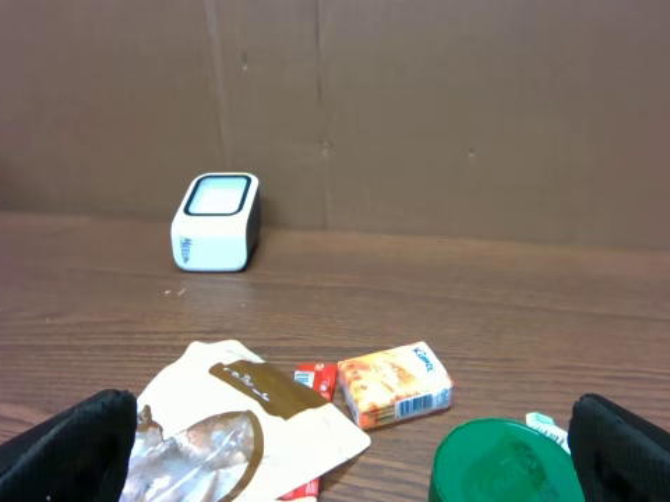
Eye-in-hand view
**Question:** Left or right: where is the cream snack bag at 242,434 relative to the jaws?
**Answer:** left

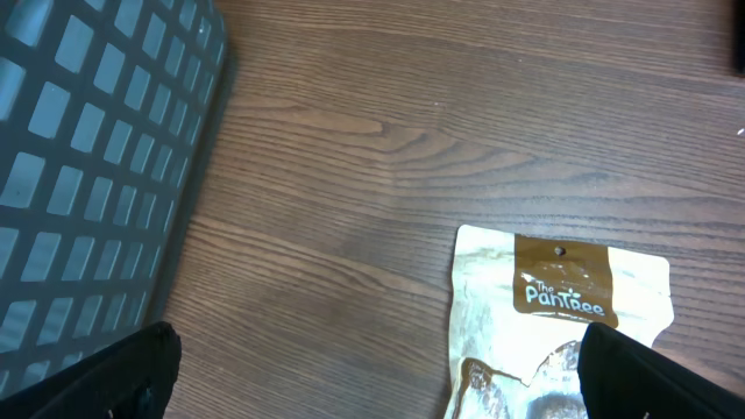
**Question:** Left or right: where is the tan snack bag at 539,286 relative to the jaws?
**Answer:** right

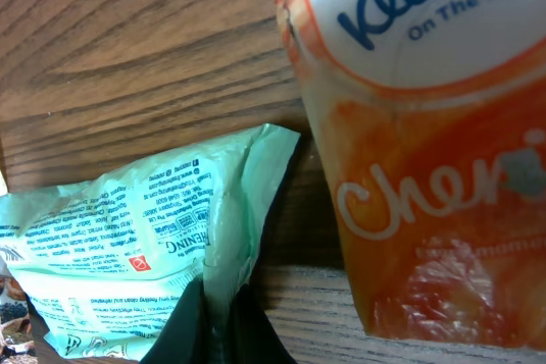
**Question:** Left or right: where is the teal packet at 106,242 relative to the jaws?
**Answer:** left

